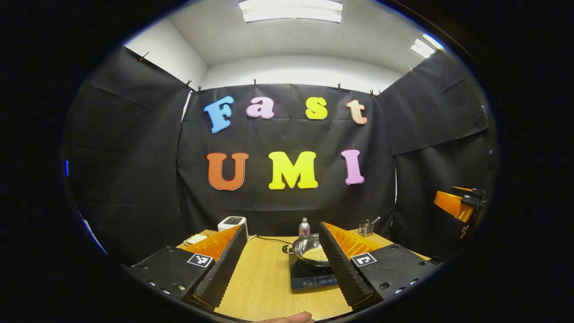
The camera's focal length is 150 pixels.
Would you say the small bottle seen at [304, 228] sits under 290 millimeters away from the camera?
no
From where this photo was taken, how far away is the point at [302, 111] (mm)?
Estimated at 1126 millimeters.
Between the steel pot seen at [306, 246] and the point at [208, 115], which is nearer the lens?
The steel pot seen at [306, 246].
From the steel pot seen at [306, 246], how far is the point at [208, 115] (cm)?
Roughly 126.4 centimeters in a straight line.
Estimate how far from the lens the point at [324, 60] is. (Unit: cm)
That's 158.7 centimeters.
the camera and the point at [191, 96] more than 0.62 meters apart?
yes
